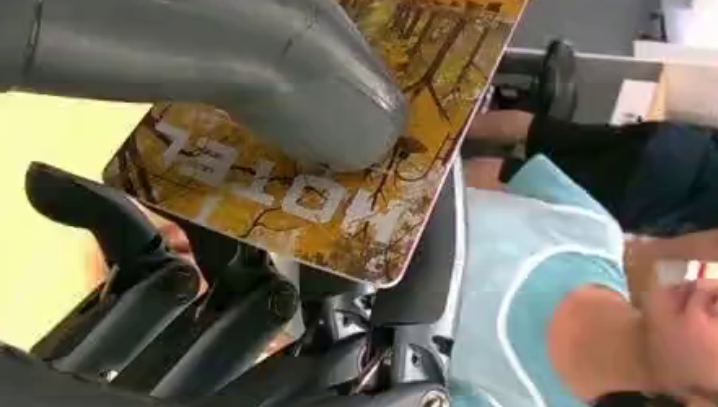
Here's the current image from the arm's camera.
* **camera-to-point at x=484, y=398 distance:** 86 cm
* **the point at x=541, y=275 distance from viewpoint:** 87 cm
* **straight-line distance the point at x=539, y=389 to the point at x=503, y=225:** 21 cm
* **the point at x=484, y=300 z-depth:** 86 cm
* **the point at x=539, y=389 distance from lens:** 86 cm
* **the point at x=539, y=275 range from camera:** 87 cm
* **the point at x=660, y=339 depth value:** 80 cm
